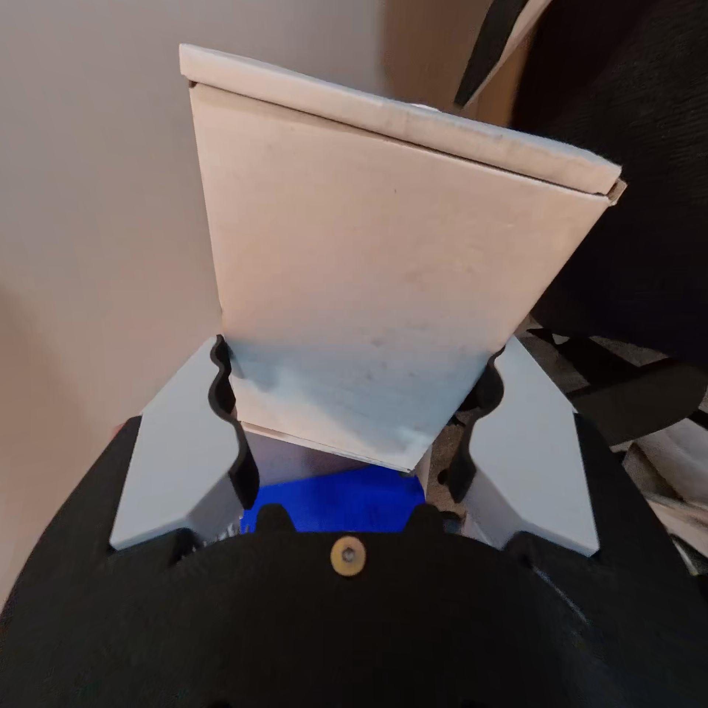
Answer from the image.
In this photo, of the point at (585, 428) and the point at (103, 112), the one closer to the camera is the point at (585, 428).
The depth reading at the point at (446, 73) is 19.7 cm.
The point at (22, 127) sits 17.5 cm from the camera.
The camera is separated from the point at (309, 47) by 18.1 cm.
